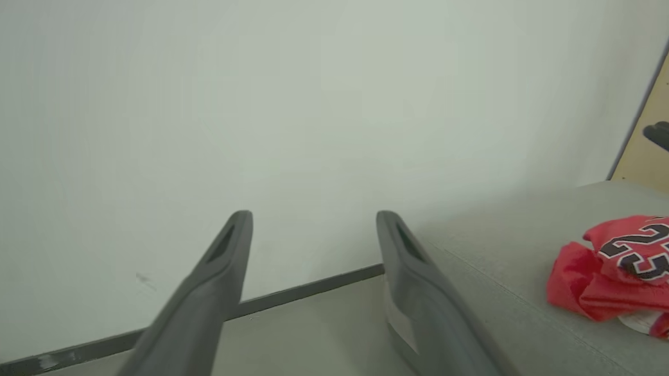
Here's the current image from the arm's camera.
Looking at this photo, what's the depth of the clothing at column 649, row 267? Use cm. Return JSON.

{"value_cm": 37.2}

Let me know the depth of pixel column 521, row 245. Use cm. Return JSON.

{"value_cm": 57.8}

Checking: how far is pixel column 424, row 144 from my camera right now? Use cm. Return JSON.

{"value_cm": 90.4}

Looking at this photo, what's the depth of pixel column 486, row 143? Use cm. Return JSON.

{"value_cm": 104.5}

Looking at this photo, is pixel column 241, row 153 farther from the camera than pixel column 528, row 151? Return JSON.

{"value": false}

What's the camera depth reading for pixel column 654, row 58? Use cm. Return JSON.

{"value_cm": 139.0}

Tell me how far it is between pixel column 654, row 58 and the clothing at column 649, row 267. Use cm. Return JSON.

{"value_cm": 162.1}

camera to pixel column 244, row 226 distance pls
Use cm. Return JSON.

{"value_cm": 9.7}

